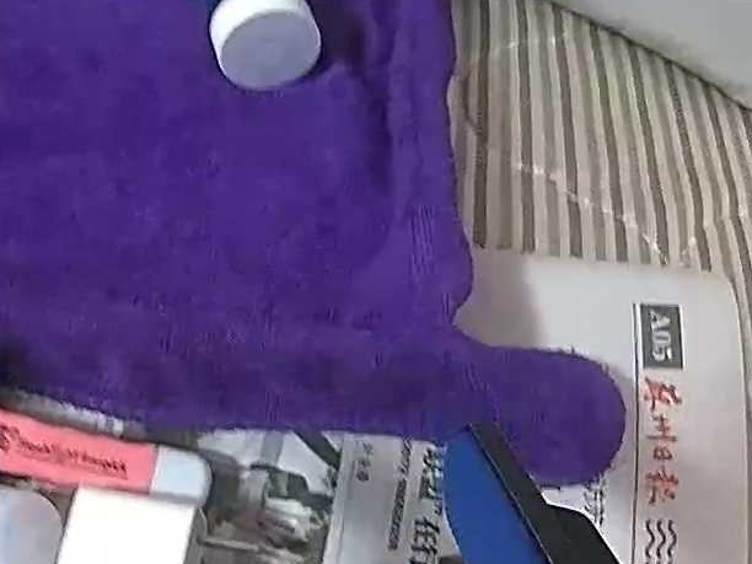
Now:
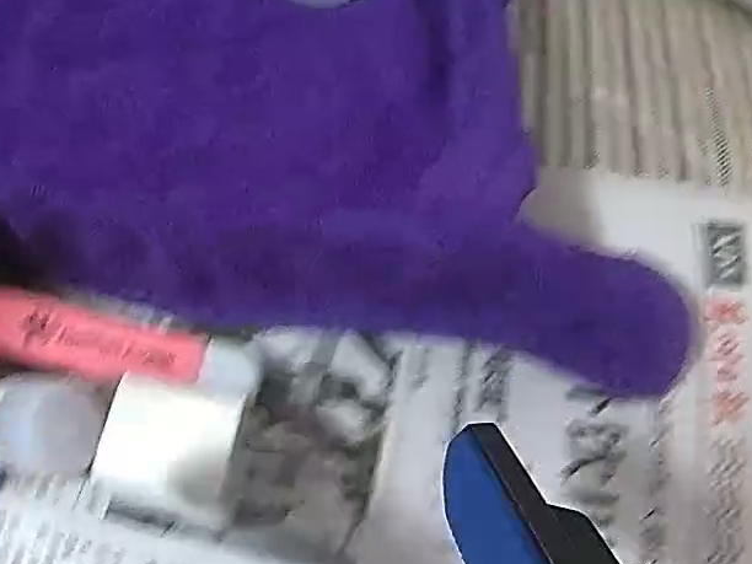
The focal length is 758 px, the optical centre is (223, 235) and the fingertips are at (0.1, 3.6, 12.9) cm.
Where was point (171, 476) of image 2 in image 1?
out of view
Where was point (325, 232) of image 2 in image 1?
[272, 329]
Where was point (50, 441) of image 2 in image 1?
[15, 546]
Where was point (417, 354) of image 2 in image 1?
[359, 450]
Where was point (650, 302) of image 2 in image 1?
[587, 390]
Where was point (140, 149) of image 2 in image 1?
[92, 241]
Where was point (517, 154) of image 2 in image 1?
[457, 246]
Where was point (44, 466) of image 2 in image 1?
out of view
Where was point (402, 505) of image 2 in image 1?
out of view
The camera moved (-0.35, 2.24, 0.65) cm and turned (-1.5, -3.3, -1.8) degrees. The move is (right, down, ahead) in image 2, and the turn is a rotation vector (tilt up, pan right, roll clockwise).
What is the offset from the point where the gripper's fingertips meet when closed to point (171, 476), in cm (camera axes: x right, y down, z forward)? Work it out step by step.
Match in image 1: out of view, so can't triangulate
Depth by eye ≈ 15.1 cm
Right of the camera ≈ -1.1 cm
Down from the camera ≈ 5.0 cm
From the fingertips = (right, down, depth) − fingertips = (-1.1, 5.0, 15.1) − (0.1, 3.6, 12.9) = (-1.2, 1.4, 2.2) cm
Would closing now pinch that exact spot? no
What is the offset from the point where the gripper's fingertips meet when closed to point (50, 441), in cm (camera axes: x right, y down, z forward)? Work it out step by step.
Match in image 1: (15, 546)
Lens distortion: too large to triangulate
Depth by eye ≈ 16.5 cm
Right of the camera ≈ -3.9 cm
Down from the camera ≈ 4.7 cm
From the fingertips = (right, down, depth) − fingertips = (-3.9, 4.7, 16.5) − (0.1, 3.6, 12.9) = (-4.0, 1.1, 3.6) cm
Would closing now pinch that exact spot? no
